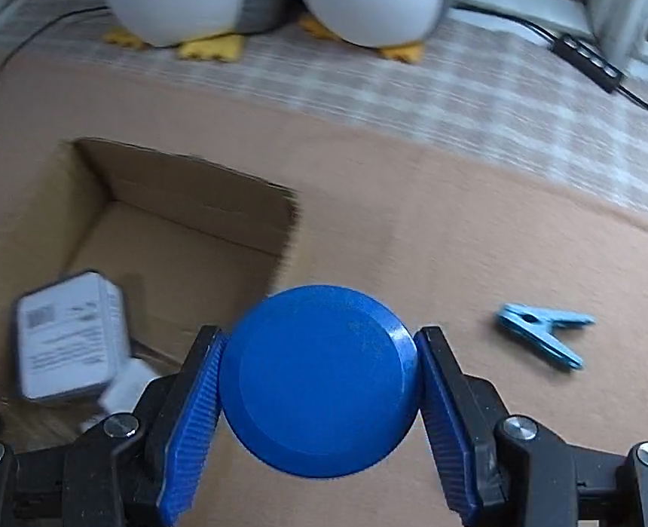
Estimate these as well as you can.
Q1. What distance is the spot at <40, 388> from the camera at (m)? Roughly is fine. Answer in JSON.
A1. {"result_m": 0.22}

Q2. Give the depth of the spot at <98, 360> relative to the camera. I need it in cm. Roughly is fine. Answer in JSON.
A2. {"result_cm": 22}

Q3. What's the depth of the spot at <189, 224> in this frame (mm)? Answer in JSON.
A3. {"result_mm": 278}

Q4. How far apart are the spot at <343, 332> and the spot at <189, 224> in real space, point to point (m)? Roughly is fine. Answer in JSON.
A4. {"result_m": 0.20}

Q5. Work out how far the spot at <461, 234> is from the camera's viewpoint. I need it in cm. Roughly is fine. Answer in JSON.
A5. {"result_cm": 27}

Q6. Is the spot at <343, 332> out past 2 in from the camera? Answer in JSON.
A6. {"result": true}

